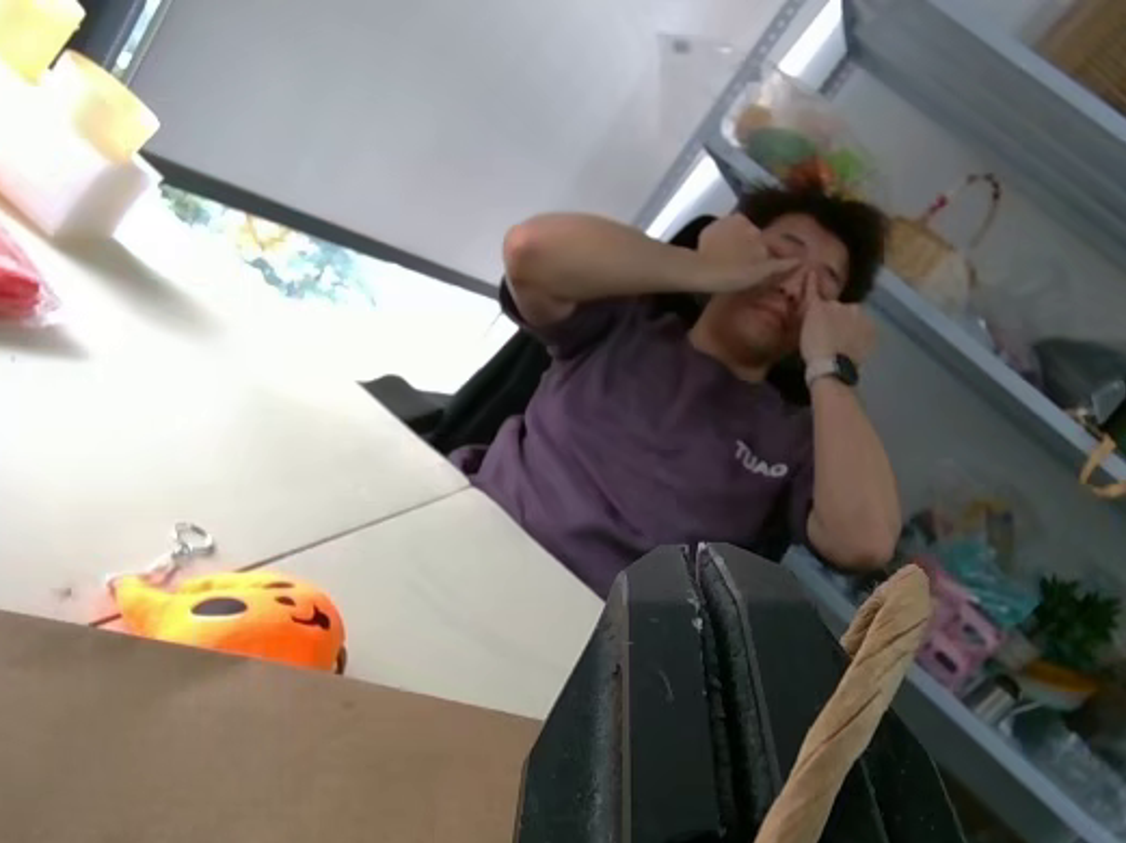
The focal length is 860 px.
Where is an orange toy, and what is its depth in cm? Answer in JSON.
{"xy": [277, 617], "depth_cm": 32.0}
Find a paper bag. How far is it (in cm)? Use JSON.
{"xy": [178, 841], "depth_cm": 21.9}
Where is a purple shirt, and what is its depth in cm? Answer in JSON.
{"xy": [642, 448], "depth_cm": 99.2}
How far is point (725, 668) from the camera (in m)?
0.071
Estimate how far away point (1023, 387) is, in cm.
138.2
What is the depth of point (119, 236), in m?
0.605
